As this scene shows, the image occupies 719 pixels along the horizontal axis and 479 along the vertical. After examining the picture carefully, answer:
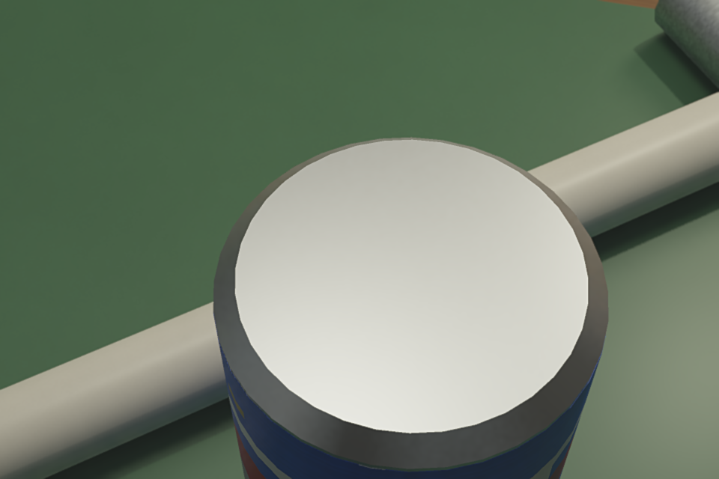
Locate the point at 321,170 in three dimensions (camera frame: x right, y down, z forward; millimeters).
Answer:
(-7, -12, 203)

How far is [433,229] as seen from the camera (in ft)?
0.640

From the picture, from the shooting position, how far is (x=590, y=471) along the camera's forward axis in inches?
11.83

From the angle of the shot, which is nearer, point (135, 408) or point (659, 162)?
point (135, 408)

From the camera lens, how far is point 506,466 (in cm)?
18.1

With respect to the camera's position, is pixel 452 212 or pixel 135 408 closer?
pixel 452 212

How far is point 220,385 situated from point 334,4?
16.4cm

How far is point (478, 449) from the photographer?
174 millimetres

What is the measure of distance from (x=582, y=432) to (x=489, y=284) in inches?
5.21

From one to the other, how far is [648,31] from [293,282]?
24.8 cm

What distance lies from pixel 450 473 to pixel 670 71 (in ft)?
0.807

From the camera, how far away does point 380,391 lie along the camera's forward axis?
17.7 cm

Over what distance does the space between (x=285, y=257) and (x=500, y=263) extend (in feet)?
0.117

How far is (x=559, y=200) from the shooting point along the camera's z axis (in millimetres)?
203

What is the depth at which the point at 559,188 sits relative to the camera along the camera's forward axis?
12.73 inches

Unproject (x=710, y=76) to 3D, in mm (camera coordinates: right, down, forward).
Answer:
(113, -53, 372)

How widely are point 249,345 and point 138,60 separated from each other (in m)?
0.228

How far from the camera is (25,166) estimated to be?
0.361 m

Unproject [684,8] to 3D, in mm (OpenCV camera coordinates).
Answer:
(105, -75, 373)

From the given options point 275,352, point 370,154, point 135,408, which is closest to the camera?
point 275,352

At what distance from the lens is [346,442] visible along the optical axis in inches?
6.86

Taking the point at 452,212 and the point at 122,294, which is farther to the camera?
the point at 122,294

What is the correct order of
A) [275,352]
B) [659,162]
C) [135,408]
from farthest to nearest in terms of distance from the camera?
[659,162]
[135,408]
[275,352]
